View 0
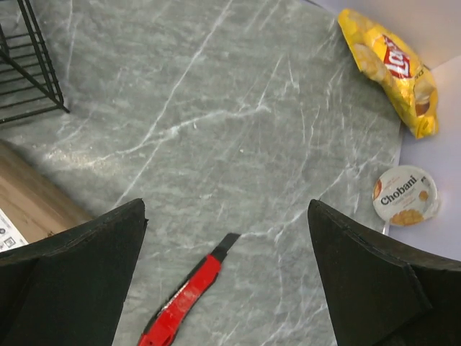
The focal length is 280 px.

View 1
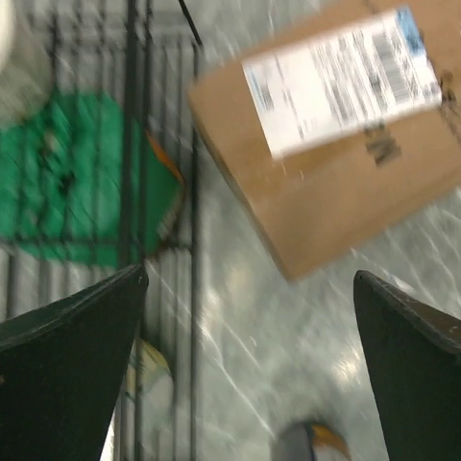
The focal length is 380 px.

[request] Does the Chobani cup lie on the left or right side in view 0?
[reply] Right
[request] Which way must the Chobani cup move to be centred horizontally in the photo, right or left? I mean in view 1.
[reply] Right
